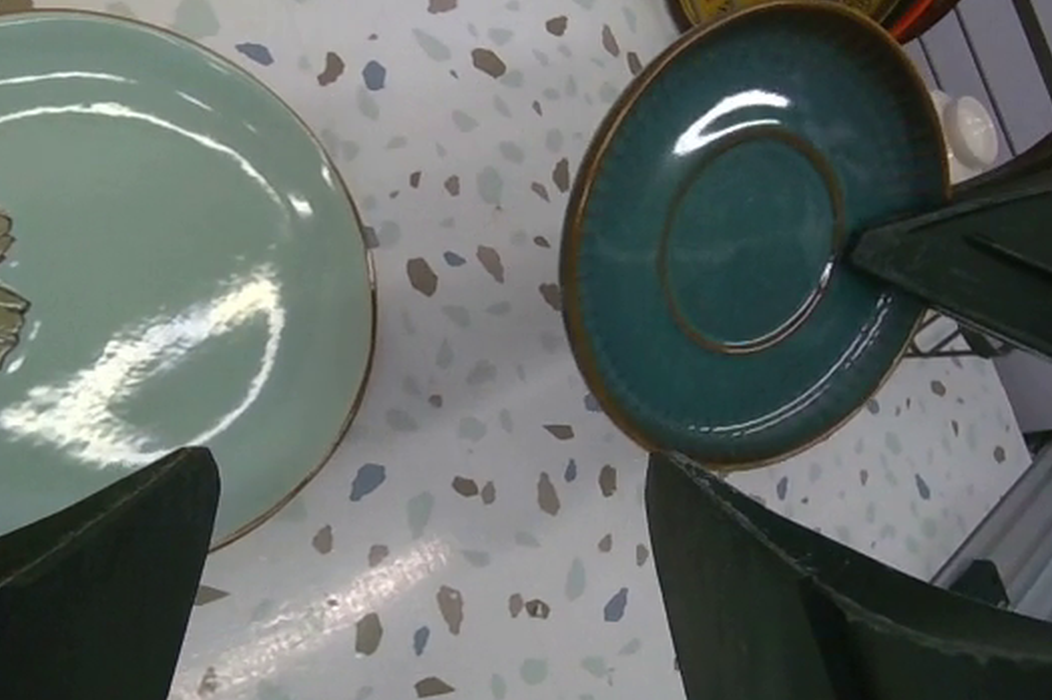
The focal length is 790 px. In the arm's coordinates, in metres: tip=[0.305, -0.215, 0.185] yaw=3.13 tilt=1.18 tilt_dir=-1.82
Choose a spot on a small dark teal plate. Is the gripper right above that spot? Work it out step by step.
Small dark teal plate: at (783, 131)
Going straight down, the gripper lands at: (212, 514)
Gap right in the image ≈ 0.117 m
Gap up in the image ≈ 0.107 m
Image right, in the arm's axes = (cos(yaw), sin(yaw)) = (cos(3.13), sin(3.13)) = (-1.000, 0.012)
Image up, in the arm's axes = (-sin(yaw), cos(yaw)) = (-0.012, -1.000)
Move = gap right * image right + gap up * image up = 0.117 * (-1.000, 0.012) + 0.107 * (-0.012, -1.000) = (-0.118, -0.106) m
Target = tip + move = (0.305, -0.215) + (-0.118, -0.106) = (0.187, -0.321) m
Length of the move = sqrt((-0.118)^2 + (-0.106)^2) = 0.159 m
Lined up (within 0.02 m)? 0.159 >= 0.02, so no
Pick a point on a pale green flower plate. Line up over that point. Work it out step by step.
Pale green flower plate: at (91, 247)
Going straight down, the gripper lands at: (212, 514)
Gap right in the image ≈ -0.054 m
Gap up in the image ≈ 0.093 m
Image right, in the arm's axes = (cos(yaw), sin(yaw)) = (cos(3.13), sin(3.13)) = (-1.000, 0.012)
Image up, in the arm's axes = (-sin(yaw), cos(yaw)) = (-0.012, -1.000)
Move = gap right * image right + gap up * image up = -0.054 * (-1.000, 0.012) + 0.093 * (-0.012, -1.000) = (0.053, -0.094) m
Target = tip + move = (0.305, -0.215) + (0.053, -0.094) = (0.358, -0.309) m
Length of the move = sqrt(0.053^2 + (-0.094)^2) = 0.108 m
Lined up already (within 0.02 m)? 0.108 >= 0.02, so no
